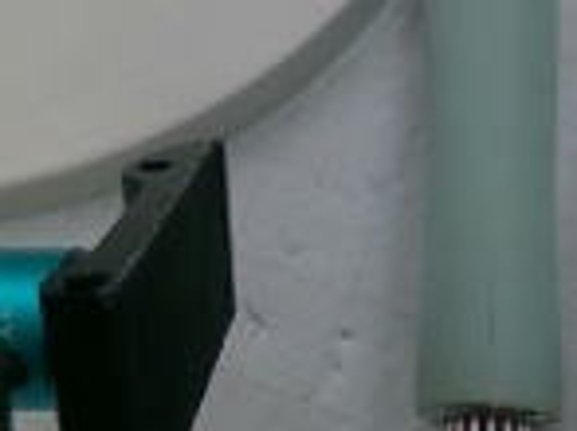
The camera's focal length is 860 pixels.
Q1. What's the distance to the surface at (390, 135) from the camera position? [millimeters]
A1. 165 millimeters, roughly.

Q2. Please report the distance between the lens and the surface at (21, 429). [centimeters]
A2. Its depth is about 14.9 centimeters.

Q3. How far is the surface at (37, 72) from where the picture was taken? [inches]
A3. Looks like 6.6 inches.

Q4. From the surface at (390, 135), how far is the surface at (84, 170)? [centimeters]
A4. About 5.7 centimeters.

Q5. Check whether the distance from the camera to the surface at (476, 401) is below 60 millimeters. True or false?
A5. false

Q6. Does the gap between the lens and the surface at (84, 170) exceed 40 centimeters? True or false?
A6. false

